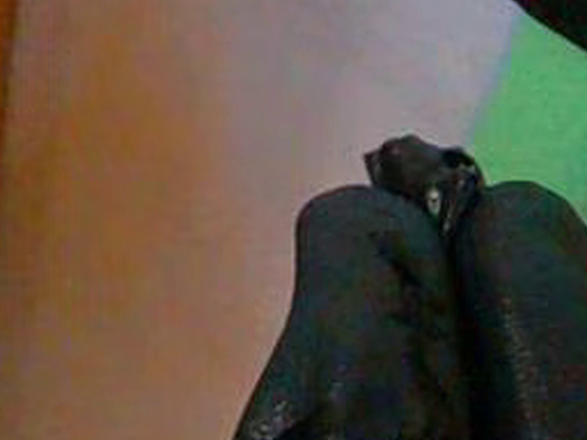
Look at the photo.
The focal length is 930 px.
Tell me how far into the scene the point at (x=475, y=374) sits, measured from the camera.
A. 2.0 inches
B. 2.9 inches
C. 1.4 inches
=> B. 2.9 inches
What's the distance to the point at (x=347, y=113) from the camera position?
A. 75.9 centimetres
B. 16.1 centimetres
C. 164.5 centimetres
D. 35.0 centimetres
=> D. 35.0 centimetres
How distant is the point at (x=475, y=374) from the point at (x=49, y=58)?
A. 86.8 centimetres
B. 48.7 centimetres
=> B. 48.7 centimetres
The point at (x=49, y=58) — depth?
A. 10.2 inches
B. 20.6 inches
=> B. 20.6 inches
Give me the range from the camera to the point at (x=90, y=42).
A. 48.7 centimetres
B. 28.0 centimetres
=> A. 48.7 centimetres
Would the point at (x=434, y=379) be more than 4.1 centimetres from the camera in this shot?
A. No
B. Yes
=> B. Yes
